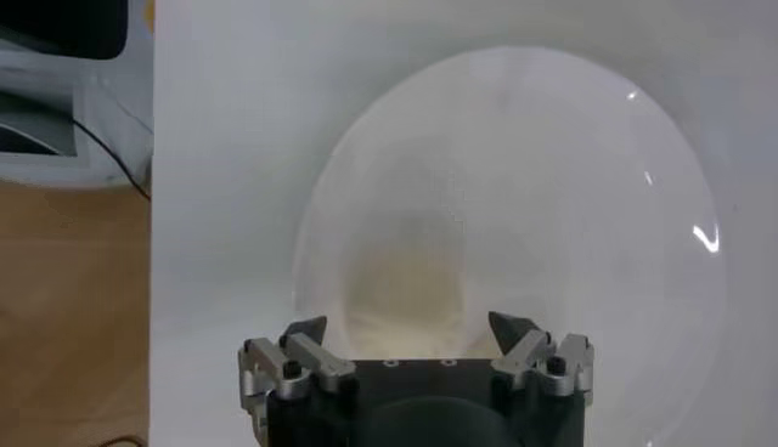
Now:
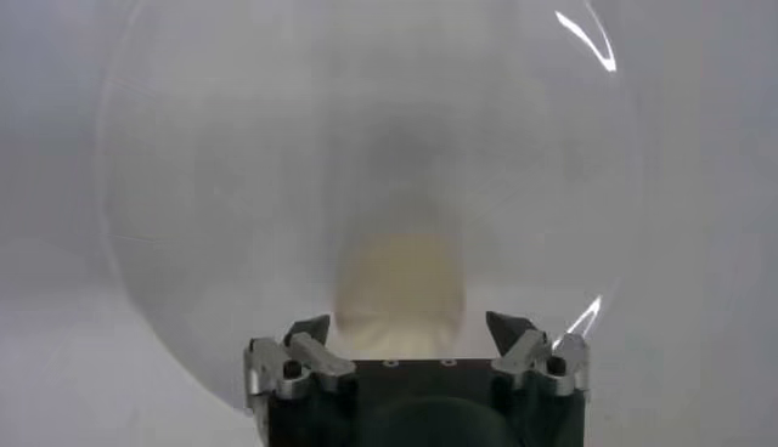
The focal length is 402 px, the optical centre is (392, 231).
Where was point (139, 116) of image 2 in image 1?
[325, 228]
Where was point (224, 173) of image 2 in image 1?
[381, 273]
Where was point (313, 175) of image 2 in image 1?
[450, 277]
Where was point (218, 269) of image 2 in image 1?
[368, 353]
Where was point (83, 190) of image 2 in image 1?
[268, 281]
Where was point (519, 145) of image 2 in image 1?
[620, 257]
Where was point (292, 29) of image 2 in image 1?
[445, 158]
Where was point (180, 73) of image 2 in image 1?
[359, 194]
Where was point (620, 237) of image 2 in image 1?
[701, 341]
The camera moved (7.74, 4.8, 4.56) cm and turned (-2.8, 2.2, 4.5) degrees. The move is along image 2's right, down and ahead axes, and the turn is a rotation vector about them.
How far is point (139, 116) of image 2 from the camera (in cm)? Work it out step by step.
In image 1: (325, 228)
Lens distortion: small
Without the rotation = (325, 228) rotated by (2.8, -2.2, -4.5) degrees = (308, 214)
Shift in x = 308 - 139 = 169 px
Pixels from centre = 308 - 392 = -84 px
Depth = (focal length * move right - pixels from centre * move ahead) / shift = (402 * 7.74 - (-84) * 4.56) / 169 = (3111.48 - (-383.04)) / 169 = 3494.52 / 169 = 20.7 cm
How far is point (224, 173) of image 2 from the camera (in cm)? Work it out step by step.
In image 1: (381, 273)
Lens distortion: small
Without the rotation = (381, 273) rotated by (2.8, -2.2, -4.5) degrees = (368, 255)
Shift in x = 368 - 224 = 144 px
Pixels from centre = 368 - 392 = -24 px
Depth = (focal length * move right - pixels from centre * move ahead) / shift = (402 * 7.74 - (-24) * 4.56) / 144 = (3111.48 - (-109.44)) / 144 = 3220.92 / 144 = 22.4 cm
